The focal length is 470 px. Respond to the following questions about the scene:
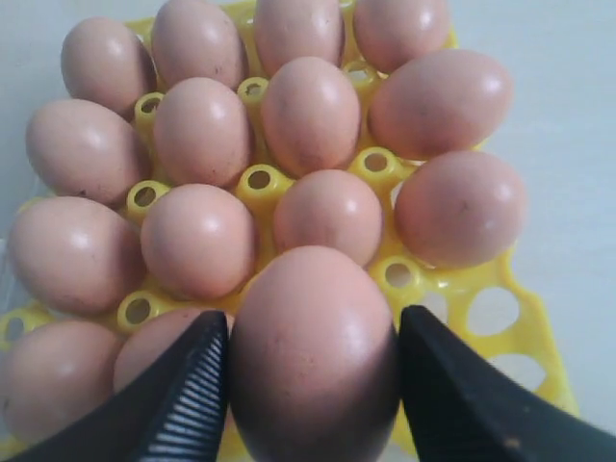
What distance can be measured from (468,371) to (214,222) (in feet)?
0.330

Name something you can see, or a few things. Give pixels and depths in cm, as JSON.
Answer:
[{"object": "yellow tray", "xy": [265, 184], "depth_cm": 19.1}, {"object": "brown egg", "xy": [313, 347], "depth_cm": 9.3}]

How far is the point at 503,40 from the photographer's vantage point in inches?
10.90

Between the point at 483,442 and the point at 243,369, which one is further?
the point at 243,369

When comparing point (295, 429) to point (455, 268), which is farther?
point (455, 268)

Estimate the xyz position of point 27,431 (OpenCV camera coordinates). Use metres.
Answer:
(-0.093, 0.073, 0.159)

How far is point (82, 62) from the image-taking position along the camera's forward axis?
211 millimetres

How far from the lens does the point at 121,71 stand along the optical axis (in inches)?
8.45

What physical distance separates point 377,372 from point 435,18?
6.19 inches

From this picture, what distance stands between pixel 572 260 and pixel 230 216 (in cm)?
15.5

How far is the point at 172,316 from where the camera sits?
15.6 centimetres

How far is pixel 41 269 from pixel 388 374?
129mm

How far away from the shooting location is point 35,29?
1.059 ft

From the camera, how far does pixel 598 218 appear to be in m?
0.223

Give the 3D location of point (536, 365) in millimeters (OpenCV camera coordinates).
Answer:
(95, 63, 197)

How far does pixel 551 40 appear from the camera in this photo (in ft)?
0.896

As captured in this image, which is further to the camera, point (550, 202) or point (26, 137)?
point (550, 202)

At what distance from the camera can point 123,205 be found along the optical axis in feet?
0.665
